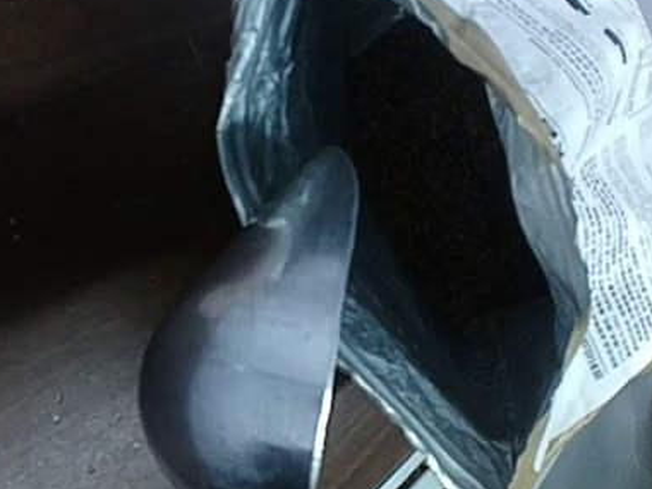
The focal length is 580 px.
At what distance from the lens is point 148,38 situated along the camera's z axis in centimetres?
23.1

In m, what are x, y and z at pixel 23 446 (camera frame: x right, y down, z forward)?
(-0.105, 0.072, 0.175)

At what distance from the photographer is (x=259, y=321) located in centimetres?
9.6

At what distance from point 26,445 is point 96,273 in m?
0.069

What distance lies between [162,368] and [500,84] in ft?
0.345

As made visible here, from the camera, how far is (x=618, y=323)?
0.232 meters

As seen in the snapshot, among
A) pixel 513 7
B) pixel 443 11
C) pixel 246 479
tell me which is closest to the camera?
pixel 246 479

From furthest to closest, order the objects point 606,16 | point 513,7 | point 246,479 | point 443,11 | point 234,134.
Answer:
point 606,16 > point 513,7 > point 234,134 > point 443,11 > point 246,479

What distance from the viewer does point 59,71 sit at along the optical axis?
20.1 cm

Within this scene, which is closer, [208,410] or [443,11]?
[208,410]

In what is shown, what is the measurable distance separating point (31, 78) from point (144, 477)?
16.0 centimetres

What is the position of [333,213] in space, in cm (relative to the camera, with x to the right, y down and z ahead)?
(0.2, -0.6, 11.7)

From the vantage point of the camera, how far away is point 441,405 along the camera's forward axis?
7.89 inches

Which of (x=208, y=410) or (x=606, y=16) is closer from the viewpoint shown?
(x=208, y=410)

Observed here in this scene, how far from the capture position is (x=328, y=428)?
0.275 m

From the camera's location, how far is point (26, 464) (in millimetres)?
174

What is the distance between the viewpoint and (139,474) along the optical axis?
0.671ft

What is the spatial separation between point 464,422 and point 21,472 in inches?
6.35

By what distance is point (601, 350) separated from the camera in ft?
0.747

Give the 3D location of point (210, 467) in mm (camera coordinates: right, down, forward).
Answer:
(-19, 37, 90)

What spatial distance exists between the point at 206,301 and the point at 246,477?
0.032 m

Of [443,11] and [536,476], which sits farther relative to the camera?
[536,476]

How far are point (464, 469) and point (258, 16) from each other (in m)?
0.164
